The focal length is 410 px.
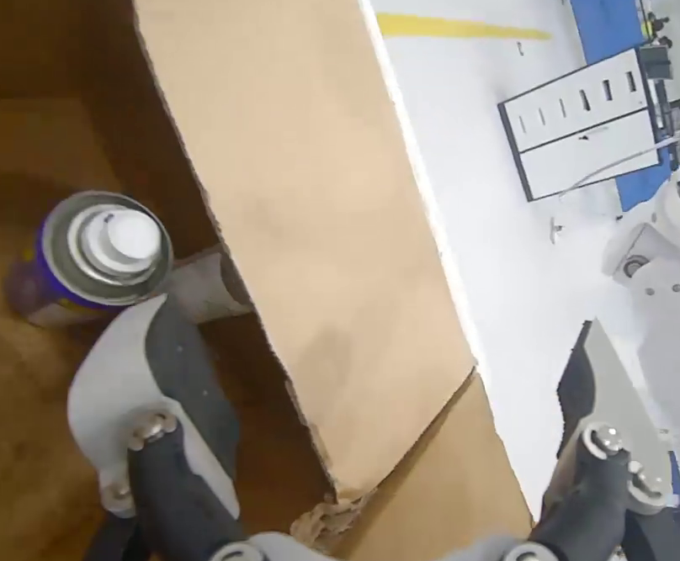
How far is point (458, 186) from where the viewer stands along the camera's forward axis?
80.48 inches

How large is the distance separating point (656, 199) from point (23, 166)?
0.408m

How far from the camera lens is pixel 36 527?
19.6cm

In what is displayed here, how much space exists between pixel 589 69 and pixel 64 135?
286.9cm

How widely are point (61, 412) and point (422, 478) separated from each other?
0.609ft

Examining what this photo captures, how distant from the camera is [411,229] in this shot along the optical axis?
0.209 meters

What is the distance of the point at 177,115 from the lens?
5.09 inches

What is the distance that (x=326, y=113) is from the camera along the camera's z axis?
0.177m

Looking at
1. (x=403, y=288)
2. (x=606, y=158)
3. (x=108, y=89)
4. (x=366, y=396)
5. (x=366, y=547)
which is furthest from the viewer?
(x=606, y=158)

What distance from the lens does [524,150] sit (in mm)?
2711

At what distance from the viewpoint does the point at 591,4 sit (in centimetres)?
509.2

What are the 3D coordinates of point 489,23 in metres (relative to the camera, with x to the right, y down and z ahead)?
(1.051, -1.828, 2.806)

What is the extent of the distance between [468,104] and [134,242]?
8.279 feet

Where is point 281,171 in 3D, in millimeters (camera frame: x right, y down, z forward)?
(-22, -41, 156)

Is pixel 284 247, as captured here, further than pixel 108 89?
No

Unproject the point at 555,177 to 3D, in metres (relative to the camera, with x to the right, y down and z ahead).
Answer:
(1.484, -0.718, 2.669)

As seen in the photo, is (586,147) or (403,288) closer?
(403,288)

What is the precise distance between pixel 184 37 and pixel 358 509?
176 millimetres

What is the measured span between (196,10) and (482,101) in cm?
271.9

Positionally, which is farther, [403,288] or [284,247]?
[403,288]

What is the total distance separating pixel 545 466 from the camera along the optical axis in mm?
2130

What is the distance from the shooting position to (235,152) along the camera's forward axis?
0.469 feet

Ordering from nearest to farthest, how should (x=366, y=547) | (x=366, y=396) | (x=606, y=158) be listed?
(x=366, y=547)
(x=366, y=396)
(x=606, y=158)
